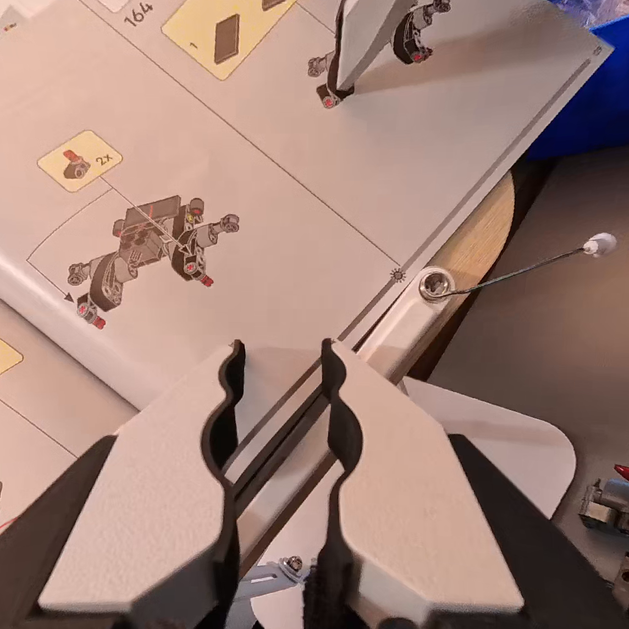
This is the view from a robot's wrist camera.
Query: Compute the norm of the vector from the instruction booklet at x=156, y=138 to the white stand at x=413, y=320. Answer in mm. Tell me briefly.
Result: Roughly 121 mm.
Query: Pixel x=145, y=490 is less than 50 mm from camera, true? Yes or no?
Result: no
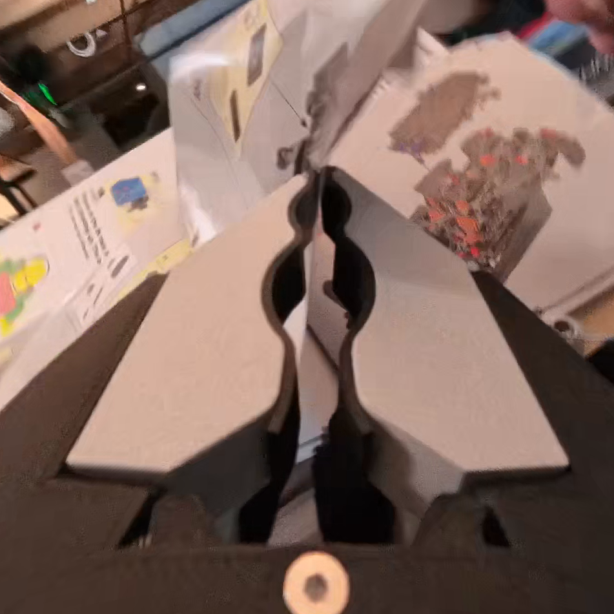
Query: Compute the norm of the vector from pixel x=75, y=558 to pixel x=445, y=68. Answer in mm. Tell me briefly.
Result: Roughly 377 mm.
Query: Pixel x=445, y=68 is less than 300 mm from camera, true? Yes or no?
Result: no
